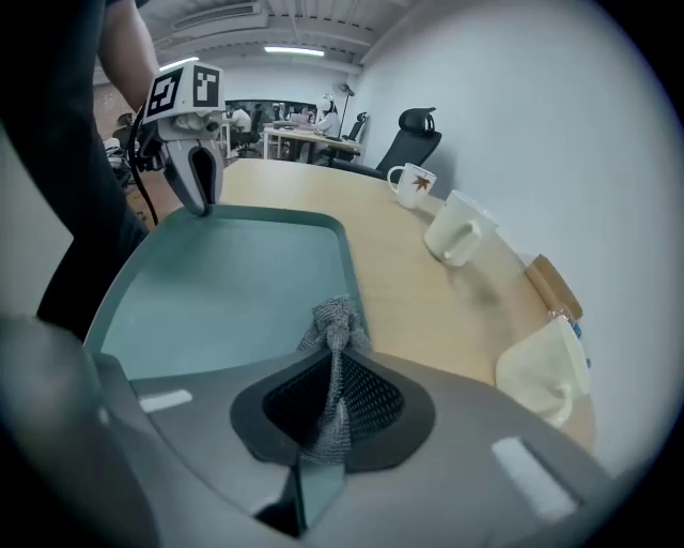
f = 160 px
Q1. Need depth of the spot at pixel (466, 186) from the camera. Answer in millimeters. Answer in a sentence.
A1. Relative to the camera, the spot at pixel (466, 186) sits at a depth of 675mm.

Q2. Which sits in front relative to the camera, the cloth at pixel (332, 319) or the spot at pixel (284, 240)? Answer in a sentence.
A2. Of the cloth at pixel (332, 319) and the spot at pixel (284, 240), nearest the camera position is the cloth at pixel (332, 319).

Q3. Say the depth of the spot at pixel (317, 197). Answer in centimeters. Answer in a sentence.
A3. Measured from the camera, the spot at pixel (317, 197) is 28.9cm away.

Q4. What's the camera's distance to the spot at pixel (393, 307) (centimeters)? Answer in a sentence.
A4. The distance from the camera to the spot at pixel (393, 307) is 15.7cm.

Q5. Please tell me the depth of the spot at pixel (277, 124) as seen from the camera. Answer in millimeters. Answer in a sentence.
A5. The spot at pixel (277, 124) appears at a camera distance of 1479mm.

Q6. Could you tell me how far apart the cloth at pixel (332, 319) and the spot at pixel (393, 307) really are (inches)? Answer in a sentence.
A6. A string stretched from the cloth at pixel (332, 319) to the spot at pixel (393, 307) would measure 2.8in.

